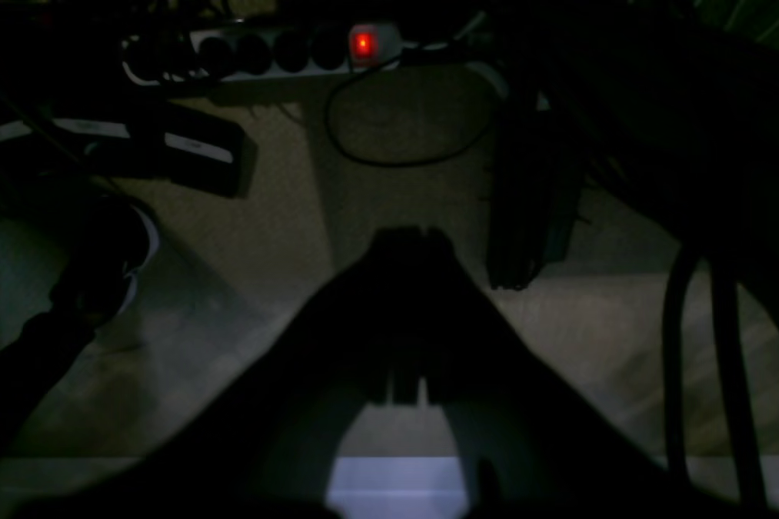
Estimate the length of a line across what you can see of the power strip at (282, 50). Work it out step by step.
Actual size: about 30.3 cm
Endpoints: (123, 61), (402, 43)
Apparent size = sqrt((402 - 123)^2 + (61 - 43)^2) = 280 px
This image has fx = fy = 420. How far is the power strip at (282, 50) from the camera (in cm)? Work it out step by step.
Depth = focal length * actual size / apparent size = 420 * 30.3 / 280 = 45.5 cm
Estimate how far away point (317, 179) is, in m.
0.63
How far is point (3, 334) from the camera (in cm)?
88.7
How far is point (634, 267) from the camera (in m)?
0.77
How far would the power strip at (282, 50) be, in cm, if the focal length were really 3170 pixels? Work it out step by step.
Depth = focal length * actual size / apparent size = 3170 * 30.3 / 280 = 343.0 cm
